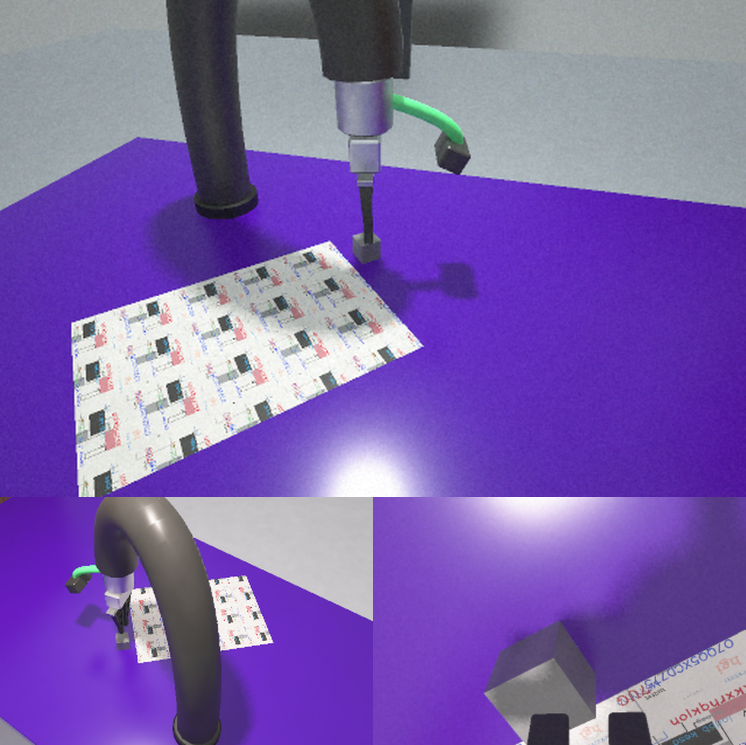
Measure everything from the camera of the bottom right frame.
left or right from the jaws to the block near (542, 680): left
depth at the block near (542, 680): 5 inches
